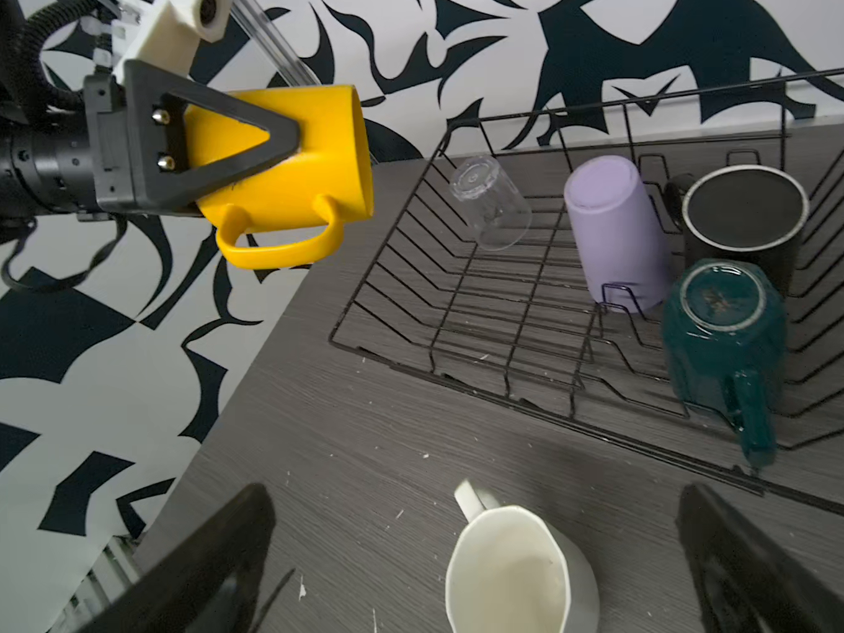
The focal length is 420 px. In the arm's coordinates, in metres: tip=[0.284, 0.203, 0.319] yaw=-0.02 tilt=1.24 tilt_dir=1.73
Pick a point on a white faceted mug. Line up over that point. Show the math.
White faceted mug: pixel (513, 571)
Where the gripper would land: (685, 617)
Gap right in the picture ≈ -0.114 m
Gap up in the picture ≈ 0.028 m
Picture right, in the arm's axes = (cos(yaw), sin(yaw)) = (cos(-0.02), sin(-0.02)) = (1.000, -0.020)
Picture up, in the arm's axes = (-sin(yaw), cos(yaw)) = (0.020, 1.000)
Move = gap right × picture right + gap up × picture up = -0.114 × (1.000, -0.020) + 0.028 × (0.020, 1.000) = (-0.113, 0.030) m
New position = tip + move = (0.284, 0.203) + (-0.113, 0.030) = (0.171, 0.233) m
Distance to move = √((-0.113)² + 0.030²) = 0.117 m
Lined up already (within 0.02 m)? 0.117 ≥ 0.02, so no
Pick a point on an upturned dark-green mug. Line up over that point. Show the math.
Upturned dark-green mug: pixel (723, 333)
Where the gripper would land: (685, 617)
Gap right in the picture ≈ 0.078 m
Gap up in the picture ≈ 0.116 m
Picture right, in the arm's axes = (cos(yaw), sin(yaw)) = (cos(-0.02), sin(-0.02)) = (1.000, -0.020)
Picture up, in the arm's axes = (-sin(yaw), cos(yaw)) = (0.020, 1.000)
Move = gap right × picture right + gap up × picture up = 0.078 × (1.000, -0.020) + 0.116 × (0.020, 1.000) = (0.080, 0.114) m
New position = tip + move = (0.284, 0.203) + (0.080, 0.114) = (0.364, 0.317) m
Distance to move = √(0.080² + 0.114²) = 0.139 m
Lined up already (within 0.02 m)? 0.139 ≥ 0.02, so no
